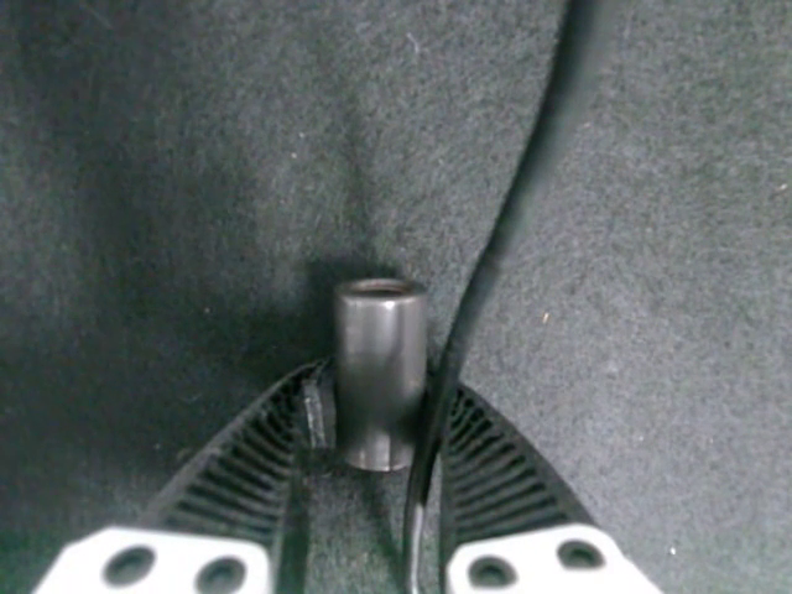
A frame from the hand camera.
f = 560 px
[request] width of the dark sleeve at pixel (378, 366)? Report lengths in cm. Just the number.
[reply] 1.7
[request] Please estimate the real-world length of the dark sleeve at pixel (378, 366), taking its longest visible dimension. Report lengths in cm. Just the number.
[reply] 3.8
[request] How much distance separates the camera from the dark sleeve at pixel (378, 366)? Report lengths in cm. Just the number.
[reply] 10.5
